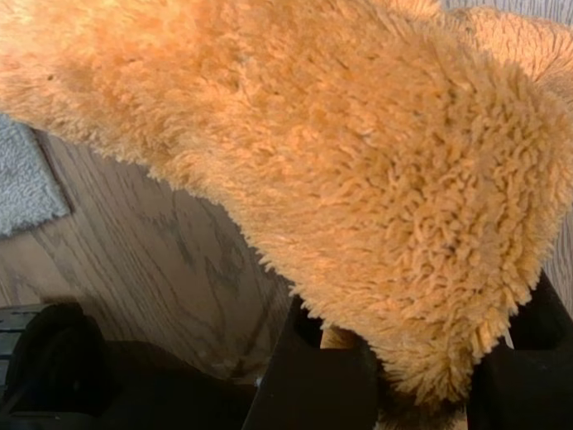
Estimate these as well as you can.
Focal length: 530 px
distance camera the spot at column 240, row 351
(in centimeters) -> The spot at column 240, row 351 sits about 56.8 cm away.
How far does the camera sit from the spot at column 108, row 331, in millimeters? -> Around 579 mm.
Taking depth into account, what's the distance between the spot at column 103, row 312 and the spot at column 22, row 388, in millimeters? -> Roughly 113 mm in a straight line.
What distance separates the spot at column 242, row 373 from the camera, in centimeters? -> Somewhere near 57.9 cm.
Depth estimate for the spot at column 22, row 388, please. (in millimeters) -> Roughly 468 mm from the viewpoint.
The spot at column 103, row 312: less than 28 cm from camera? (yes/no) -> no
